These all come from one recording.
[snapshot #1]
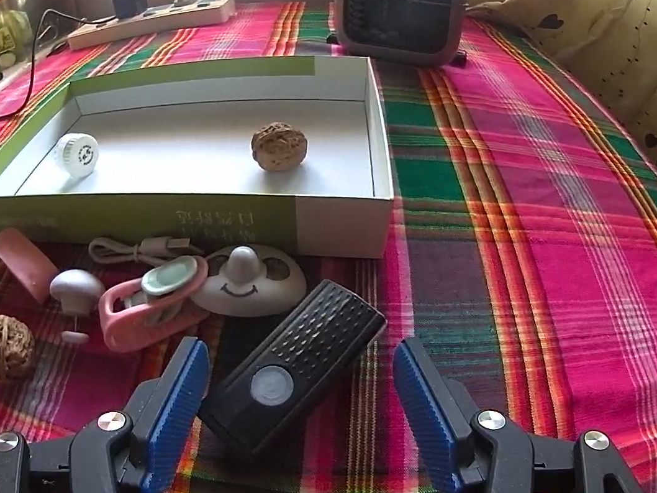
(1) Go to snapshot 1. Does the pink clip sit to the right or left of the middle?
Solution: left
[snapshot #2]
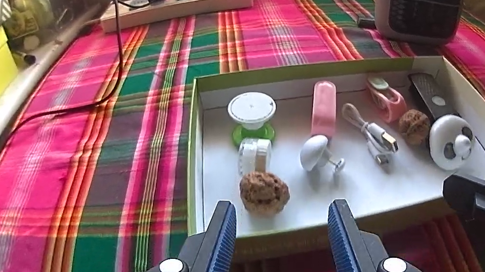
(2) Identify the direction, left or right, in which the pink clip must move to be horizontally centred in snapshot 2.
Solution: left
